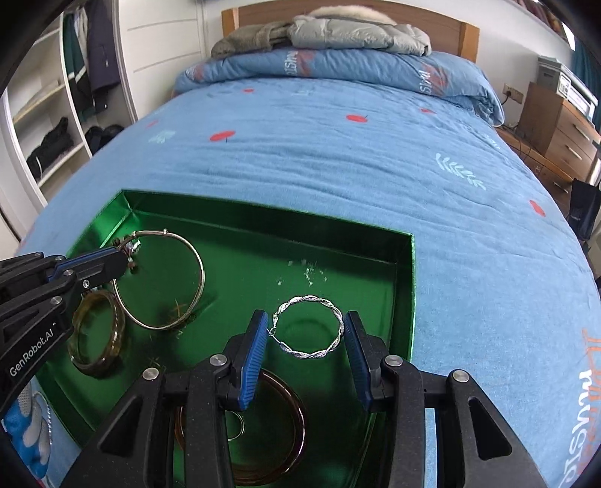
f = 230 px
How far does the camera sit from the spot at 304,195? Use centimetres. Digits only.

23.0

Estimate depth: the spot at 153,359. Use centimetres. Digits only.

12.1

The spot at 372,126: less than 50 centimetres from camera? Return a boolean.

True

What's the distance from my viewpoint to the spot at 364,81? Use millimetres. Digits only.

693

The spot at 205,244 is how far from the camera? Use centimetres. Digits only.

18.3

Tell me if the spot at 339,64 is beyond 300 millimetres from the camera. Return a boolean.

True

